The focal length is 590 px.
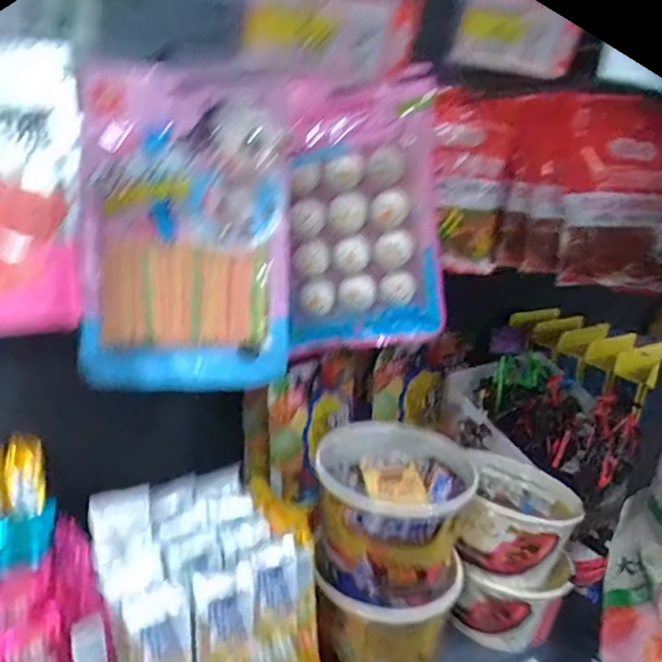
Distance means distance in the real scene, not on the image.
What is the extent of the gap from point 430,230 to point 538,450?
350 mm

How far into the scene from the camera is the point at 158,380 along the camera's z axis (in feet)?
1.719

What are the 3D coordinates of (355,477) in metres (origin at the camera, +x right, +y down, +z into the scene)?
(0.023, 0.140, 0.569)

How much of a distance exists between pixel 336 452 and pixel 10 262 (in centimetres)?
34.5

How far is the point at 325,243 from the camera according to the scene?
604mm

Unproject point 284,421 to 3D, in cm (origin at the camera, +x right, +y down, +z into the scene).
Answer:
(-5.1, 9.9, 64.9)

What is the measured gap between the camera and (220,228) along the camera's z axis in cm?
50.9

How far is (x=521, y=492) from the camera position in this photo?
0.663 m

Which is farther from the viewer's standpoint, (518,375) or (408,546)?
(518,375)

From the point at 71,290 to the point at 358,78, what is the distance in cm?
25.0

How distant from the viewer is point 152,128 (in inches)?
19.89

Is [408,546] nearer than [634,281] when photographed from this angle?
Yes

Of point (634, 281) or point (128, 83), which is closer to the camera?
point (128, 83)

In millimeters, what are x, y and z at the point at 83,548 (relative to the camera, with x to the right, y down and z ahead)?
(-181, 159, 433)

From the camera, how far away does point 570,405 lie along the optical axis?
83.9cm

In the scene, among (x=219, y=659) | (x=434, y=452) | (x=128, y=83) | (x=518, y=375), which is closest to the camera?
(x=219, y=659)

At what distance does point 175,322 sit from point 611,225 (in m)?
0.410

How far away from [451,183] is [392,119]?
9.2cm

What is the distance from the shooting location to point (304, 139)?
1.820 feet

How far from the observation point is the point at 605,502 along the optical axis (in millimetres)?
685

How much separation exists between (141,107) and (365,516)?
1.306ft

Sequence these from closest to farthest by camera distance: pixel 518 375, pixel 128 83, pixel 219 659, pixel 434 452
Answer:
pixel 219 659 → pixel 128 83 → pixel 434 452 → pixel 518 375

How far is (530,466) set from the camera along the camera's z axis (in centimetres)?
68.4
